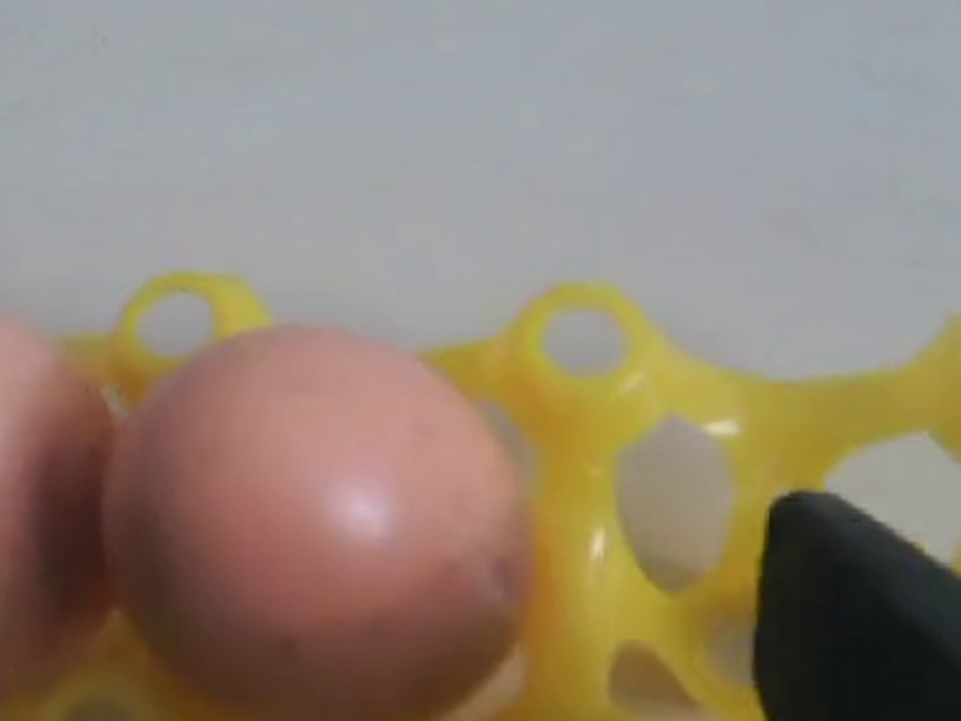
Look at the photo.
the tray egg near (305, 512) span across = 4.4 cm
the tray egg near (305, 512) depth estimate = 12.2 cm
